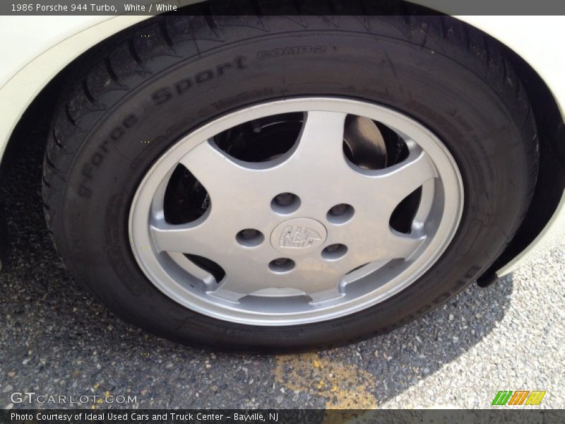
<question>Among the tire @ (258, 72) and the wheel center cap, which one is larger lengthwise?</question>
<answer>The tire</answer>
<question>Which is of larger size, the silver alloy wheel @ (301, 233) or the car wheel @ (287, 175)?</question>
<answer>The car wheel</answer>
<question>Quick one: the wheel center cap or the tire @ (258, 72), which is farther out from the camera?</question>
<answer>The wheel center cap</answer>
